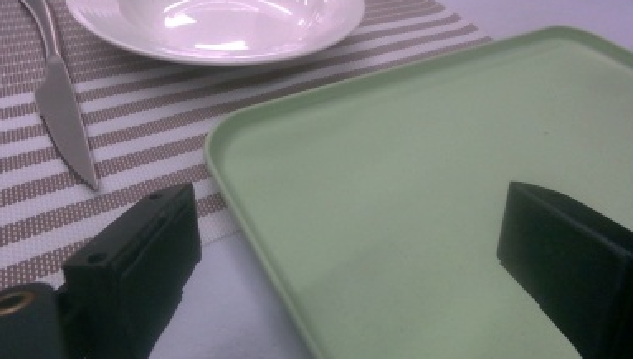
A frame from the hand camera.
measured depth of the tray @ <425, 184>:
20 centimetres
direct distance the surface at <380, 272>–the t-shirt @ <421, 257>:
no t-shirt in this image
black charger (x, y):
no black charger visible
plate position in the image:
<212, 17>
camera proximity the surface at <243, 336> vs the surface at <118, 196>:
the surface at <243, 336>
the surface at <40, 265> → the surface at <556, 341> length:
22 centimetres
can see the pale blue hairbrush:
no
